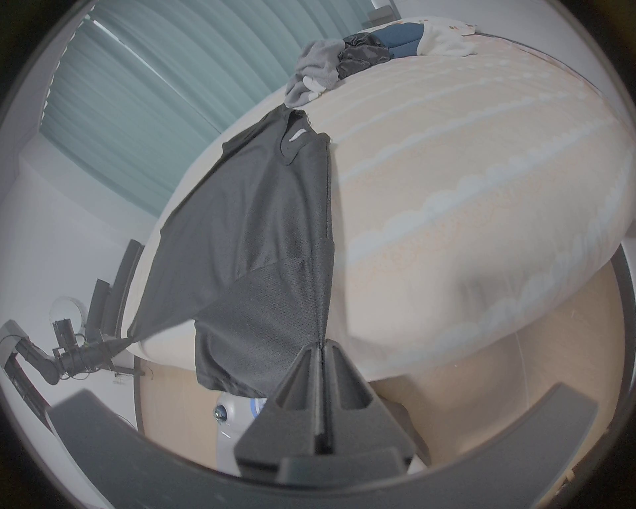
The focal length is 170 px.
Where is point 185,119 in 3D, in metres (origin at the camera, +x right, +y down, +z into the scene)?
(-1.214, -1.239, 1.058)

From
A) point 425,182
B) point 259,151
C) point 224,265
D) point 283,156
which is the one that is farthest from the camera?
point 259,151

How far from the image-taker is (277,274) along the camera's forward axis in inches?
5.22

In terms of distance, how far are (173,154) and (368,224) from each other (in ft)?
7.270

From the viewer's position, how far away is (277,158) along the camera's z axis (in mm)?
218

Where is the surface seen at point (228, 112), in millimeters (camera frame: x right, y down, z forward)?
(-794, -1262, 1140)

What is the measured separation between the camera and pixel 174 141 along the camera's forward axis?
1196mm

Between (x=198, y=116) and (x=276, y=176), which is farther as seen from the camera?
(x=198, y=116)

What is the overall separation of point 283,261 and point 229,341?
0.278ft

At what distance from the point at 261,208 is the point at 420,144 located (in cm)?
17.2

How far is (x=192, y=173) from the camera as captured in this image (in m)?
0.762

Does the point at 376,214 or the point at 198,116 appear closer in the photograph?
the point at 376,214

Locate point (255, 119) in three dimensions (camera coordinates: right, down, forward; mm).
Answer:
(-235, -513, 527)

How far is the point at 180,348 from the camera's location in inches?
7.64

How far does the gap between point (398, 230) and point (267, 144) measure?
29.8 cm

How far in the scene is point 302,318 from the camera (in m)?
0.109

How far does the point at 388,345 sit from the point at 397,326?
1.3 centimetres

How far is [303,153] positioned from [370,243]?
0.461 ft

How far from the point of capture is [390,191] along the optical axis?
0.118 meters

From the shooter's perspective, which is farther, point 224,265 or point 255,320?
point 224,265

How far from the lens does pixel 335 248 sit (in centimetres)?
12.2

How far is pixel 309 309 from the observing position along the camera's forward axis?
11.1cm

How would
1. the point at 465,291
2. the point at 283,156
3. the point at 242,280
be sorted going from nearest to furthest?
the point at 465,291 → the point at 242,280 → the point at 283,156
